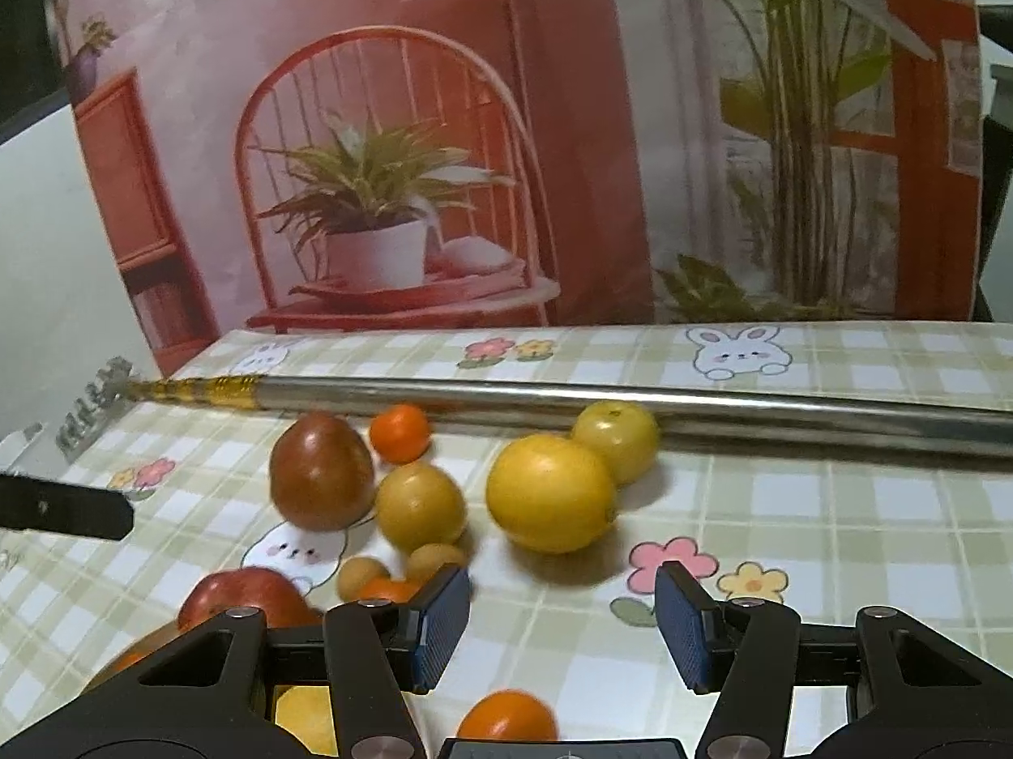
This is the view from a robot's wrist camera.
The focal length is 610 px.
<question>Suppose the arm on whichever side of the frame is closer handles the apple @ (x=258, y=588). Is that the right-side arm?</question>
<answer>no</answer>
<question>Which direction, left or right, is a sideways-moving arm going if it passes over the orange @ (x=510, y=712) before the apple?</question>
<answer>left</answer>
